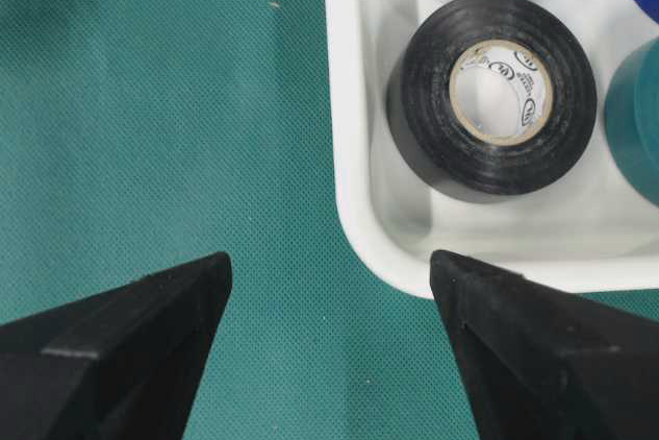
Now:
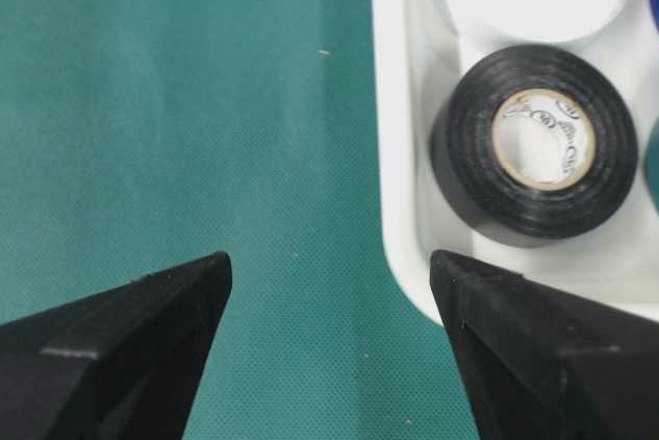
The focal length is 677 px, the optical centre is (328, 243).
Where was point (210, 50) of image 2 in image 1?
[154, 4]
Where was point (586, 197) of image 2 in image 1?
[544, 151]
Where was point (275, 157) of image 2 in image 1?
[226, 117]
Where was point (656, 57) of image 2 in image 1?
[619, 6]
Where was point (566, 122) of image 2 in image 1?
[525, 74]
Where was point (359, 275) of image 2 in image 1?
[316, 237]
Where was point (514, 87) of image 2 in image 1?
[472, 38]
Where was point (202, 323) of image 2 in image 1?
on the gripper
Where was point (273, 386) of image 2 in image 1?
[231, 352]
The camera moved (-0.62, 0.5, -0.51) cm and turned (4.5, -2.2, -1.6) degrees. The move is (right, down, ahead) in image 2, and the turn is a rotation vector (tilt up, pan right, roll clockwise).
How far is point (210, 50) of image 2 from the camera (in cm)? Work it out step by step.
In image 1: (154, 4)
Lens distortion: small
With the camera's turn undone = (154, 4) rotated by (-4.5, 2.2, 1.6) degrees = (191, 60)
Disparity in x = 191 - 210 = -19 px
Pixels from centre = 191 - 328 = -137 px
Depth = (focal length * move right - pixels from centre * move ahead) / disparity = (677 * (-0.62) - (-137) * (-0.51)) / (-19) = (-419.74 - 69.87) / (-19) = -489.61 / (-19) = 25.8 cm
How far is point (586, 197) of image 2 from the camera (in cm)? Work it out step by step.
In image 1: (544, 151)
Lens distortion: small
With the camera's turn undone = (544, 151) rotated by (-4.5, 2.2, 1.6) degrees = (573, 210)
Disparity in x = 573 - 586 = -13 px
Pixels from centre = 573 - 328 = 245 px
Depth = (focal length * move right - pixels from centre * move ahead) / disparity = (677 * (-0.62) - 245 * (-0.51)) / (-13) = (-419.74 - (-124.95)) / (-13) = -294.79 / (-13) = 22.7 cm
